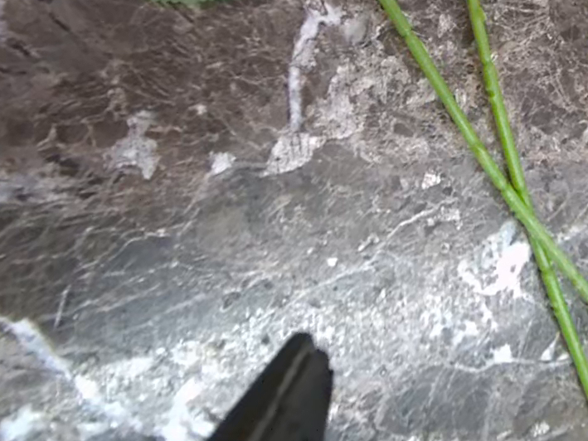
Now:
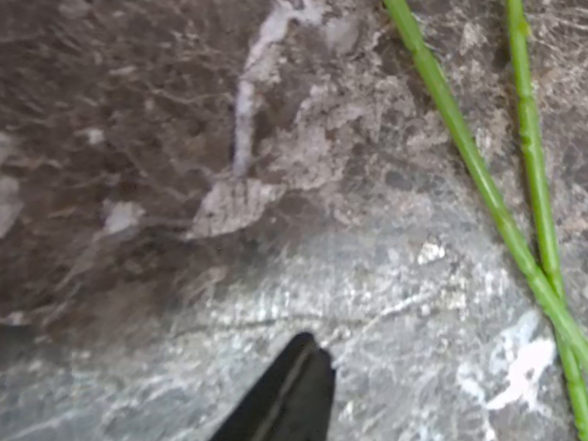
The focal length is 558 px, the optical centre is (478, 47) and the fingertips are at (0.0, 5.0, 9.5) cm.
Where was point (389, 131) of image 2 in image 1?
[393, 94]
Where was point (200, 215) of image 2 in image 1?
[271, 159]
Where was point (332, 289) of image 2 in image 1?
[363, 208]
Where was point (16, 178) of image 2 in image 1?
[155, 140]
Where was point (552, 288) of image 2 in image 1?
[524, 204]
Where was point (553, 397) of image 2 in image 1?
[532, 286]
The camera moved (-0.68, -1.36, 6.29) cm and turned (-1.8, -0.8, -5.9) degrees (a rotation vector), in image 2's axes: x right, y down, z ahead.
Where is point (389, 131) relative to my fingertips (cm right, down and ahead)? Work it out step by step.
Match in image 1: (393, 94)
Lens distortion: small
With the camera's turn undone = (393, 94) rotated by (1.8, 0.8, 5.9) degrees = (398, 68)
Parallax in y = 68 - 131 = -63 px
Pixels from centre = 68 - 47 = 21 px
Depth = (focal length · move down - pixels from centre · move ahead) / parallax = (558 · (-1.36) - 21 · 6.29) / (-63) = (-758.88 - 132.09) / (-63) = -890.97 / (-63) = 14.1 cm
Right of the camera = (x - centre x) · depth / focal length = (389 - 478) · 14.1 / 558 = -2.2 cm
Down from the camera = (y - centre y) · depth / focal length = (131 - 47) · 14.1 / 558 = 2.1 cm
From the fingertips = (right, down, depth) - fingertips = (-2.2, 2.1, 14.1) - (0.0, 5.0, 9.5) = (-2.2, -2.9, 4.6) cm
Between the fingers? no
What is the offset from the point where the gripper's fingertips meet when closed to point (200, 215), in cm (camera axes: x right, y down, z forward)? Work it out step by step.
Match in image 1: (271, 159)
Lens distortion: small
With the camera's turn undone = (271, 159) rotated by (1.8, 0.8, 5.9) degrees = (271, 119)
Parallax in y = 119 - 215 = -96 px
Pixels from centre = 119 - 47 = 72 px
Depth = (focal length · move down - pixels from centre · move ahead) / parallax = (558 · (-1.36) - 72 · 6.29) / (-96) = (-758.88 - 452.88) / (-96) = -1211.76 / (-96) = 12.6 cm
Right of the camera ≈ -6.3 cm
Down from the camera ≈ 3.5 cm
From the fingertips = (right, down, depth) - fingertips = (-6.3, 3.5, 12.6) - (0.0, 5.0, 9.5) = (-6.3, -1.5, 3.1) cm
Between the fingers? no
